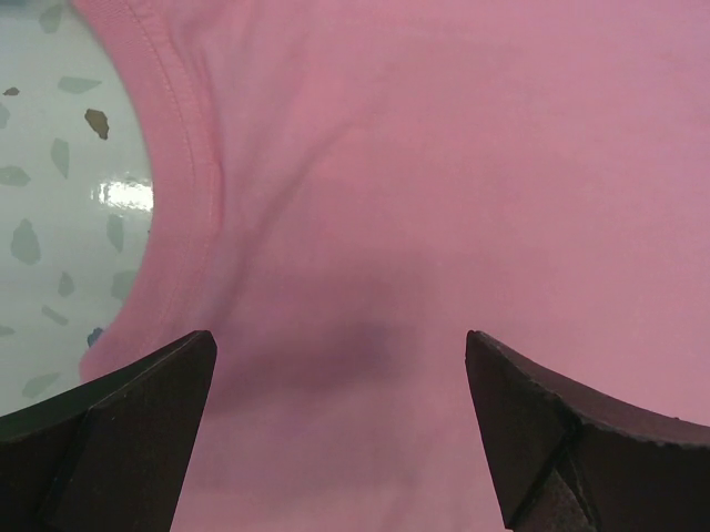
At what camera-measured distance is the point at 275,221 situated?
0.183 m

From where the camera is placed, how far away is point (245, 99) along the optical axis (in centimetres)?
17.8

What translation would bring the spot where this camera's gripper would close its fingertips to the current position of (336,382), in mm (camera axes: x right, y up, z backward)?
(-3, -26, -43)

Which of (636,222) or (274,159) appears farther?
(636,222)

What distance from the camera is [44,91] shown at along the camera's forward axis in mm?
164

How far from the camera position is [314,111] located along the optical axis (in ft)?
0.603

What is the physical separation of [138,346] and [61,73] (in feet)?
0.361

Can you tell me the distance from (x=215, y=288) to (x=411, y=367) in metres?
0.093

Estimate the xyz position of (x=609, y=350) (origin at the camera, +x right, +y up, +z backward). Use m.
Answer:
(0.126, -0.041, -0.218)

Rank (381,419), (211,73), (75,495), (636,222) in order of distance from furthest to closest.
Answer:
(636,222)
(381,419)
(211,73)
(75,495)

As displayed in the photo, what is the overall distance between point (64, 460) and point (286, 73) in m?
0.159

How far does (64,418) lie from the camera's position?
0.253ft

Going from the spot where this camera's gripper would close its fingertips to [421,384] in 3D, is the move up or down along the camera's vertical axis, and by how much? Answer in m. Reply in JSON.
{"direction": "down", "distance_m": 0.028}

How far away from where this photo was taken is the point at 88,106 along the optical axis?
0.548 ft

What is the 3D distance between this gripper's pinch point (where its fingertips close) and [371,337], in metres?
0.047

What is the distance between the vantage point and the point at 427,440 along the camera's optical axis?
0.201m

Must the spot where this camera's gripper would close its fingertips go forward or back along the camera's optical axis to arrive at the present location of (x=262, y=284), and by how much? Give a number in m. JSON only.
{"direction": "forward", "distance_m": 0.035}

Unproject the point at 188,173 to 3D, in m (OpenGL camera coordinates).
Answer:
(-0.071, 0.039, -0.175)

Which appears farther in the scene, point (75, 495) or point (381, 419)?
point (381, 419)

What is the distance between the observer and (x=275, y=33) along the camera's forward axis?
0.588ft

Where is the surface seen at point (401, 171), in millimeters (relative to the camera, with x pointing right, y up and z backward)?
(17, 44, -192)

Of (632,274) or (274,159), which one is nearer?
(274,159)

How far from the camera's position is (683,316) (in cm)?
22.6

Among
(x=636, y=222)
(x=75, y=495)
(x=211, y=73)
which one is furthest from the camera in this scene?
(x=636, y=222)

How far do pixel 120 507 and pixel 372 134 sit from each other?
0.516 ft

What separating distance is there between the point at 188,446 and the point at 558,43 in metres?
0.229

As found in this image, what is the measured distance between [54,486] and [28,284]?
0.127m
